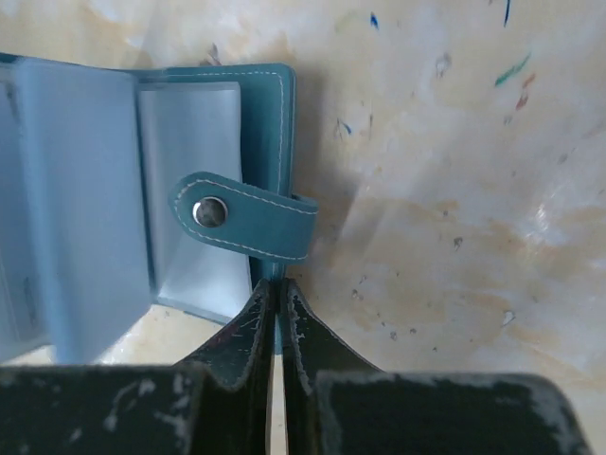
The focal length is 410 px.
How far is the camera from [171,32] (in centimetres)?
15.5

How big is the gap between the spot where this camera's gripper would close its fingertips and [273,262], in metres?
0.018

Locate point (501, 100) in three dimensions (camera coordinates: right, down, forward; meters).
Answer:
(0.059, -0.038, 0.124)

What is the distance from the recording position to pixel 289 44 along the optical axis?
14.1cm

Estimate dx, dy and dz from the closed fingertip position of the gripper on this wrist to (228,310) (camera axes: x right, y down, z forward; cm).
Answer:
(-2.2, 1.2, 1.5)

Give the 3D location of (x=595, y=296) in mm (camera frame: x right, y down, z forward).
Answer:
(90, 21, 128)

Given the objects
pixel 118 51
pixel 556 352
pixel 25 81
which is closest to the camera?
pixel 25 81

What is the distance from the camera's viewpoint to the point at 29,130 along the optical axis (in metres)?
0.114

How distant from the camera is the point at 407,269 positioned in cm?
14.6

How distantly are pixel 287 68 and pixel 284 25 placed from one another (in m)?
0.019

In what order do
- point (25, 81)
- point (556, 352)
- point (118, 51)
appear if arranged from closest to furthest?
point (25, 81), point (556, 352), point (118, 51)

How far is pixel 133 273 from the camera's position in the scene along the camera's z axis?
0.156 m

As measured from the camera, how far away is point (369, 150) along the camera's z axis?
5.54 inches

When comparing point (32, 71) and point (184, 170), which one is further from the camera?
point (184, 170)

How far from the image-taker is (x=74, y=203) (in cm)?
12.8

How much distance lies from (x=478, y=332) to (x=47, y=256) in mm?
144

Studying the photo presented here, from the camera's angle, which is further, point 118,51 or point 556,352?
point 118,51

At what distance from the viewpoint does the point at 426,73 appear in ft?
0.423

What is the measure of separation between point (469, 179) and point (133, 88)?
0.401ft

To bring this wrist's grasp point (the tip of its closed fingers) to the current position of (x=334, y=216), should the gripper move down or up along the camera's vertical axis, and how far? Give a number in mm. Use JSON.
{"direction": "up", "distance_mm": 26}

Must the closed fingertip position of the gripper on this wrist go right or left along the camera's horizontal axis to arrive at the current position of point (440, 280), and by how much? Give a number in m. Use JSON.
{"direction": "right", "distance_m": 0.056}

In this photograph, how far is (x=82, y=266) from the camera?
133mm

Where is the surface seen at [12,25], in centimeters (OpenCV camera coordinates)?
(-13.3, -9.3, 18.2)

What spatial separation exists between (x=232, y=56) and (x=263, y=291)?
0.087m

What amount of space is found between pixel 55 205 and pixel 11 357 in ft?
0.183

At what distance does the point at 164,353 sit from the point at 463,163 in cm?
16.1

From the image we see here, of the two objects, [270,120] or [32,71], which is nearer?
[32,71]
